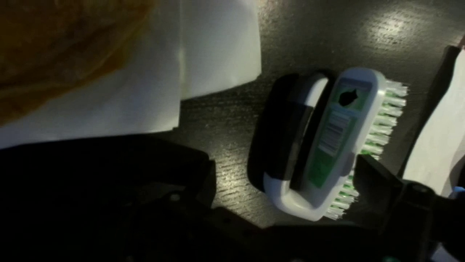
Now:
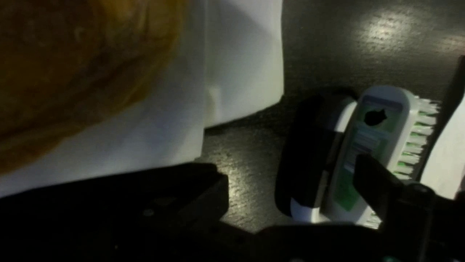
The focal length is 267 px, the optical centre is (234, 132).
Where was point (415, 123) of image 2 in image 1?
[385, 104]
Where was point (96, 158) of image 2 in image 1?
[78, 120]
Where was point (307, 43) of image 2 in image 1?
[284, 25]
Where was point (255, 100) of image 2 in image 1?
[231, 76]
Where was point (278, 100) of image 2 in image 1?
[254, 78]
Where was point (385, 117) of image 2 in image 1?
[356, 96]
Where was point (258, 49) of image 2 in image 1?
[233, 27]
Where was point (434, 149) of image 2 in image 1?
[420, 137]
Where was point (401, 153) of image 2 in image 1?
[369, 132]
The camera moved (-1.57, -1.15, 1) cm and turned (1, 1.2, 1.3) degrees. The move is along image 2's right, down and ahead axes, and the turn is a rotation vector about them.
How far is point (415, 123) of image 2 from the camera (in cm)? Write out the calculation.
In image 1: (385, 104)
Lens distortion: small
Without the rotation = (385, 104) rotated by (-1, -1.2, -1.3) degrees = (377, 106)
Parallax in x = 377 - 415 = -38 px
Pixels from centre = 377 - 234 = 143 px
Depth = (focal length * move right - pixels from centre * move ahead) / parallax = (267 * (-1.57) - 143 * 1) / (-38) = (-419.19 - 143) / (-38) = -562.19 / (-38) = 14.8 cm
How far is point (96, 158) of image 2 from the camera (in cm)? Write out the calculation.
In image 1: (78, 120)
Lens distortion: small
Without the rotation = (78, 120) rotated by (-1, -1.2, -1.3) degrees = (70, 128)
Parallax in y = 128 - 158 = -30 px
Pixels from centre = 128 - 132 = -4 px
Depth = (focal length * move down - pixels from centre * move ahead) / parallax = (267 * (-1.15) - (-4) * 1) / (-30) = (-307.05 - (-4)) / (-30) = -303.05 / (-30) = 10.1 cm
